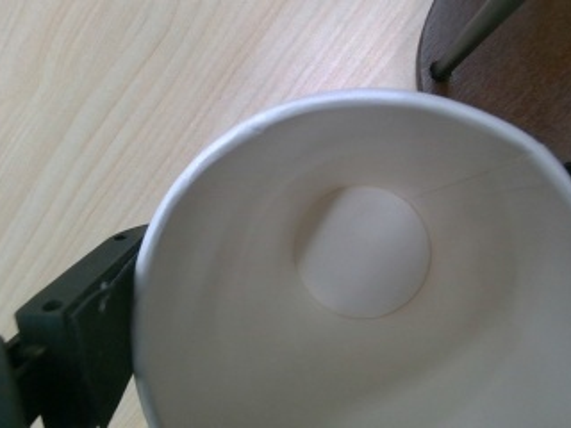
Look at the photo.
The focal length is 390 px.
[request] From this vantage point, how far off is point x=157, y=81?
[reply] 186 mm.
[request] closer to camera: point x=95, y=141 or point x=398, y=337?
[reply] Point x=398, y=337.
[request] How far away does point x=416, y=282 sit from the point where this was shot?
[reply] 160 mm.
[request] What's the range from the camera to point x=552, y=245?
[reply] 71 mm.
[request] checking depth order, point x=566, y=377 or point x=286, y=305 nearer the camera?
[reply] Point x=566, y=377.
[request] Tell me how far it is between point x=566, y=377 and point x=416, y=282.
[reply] 91 mm.
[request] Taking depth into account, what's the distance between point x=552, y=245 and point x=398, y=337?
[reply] 76 mm.
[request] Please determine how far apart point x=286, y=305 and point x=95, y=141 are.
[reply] 128 mm.
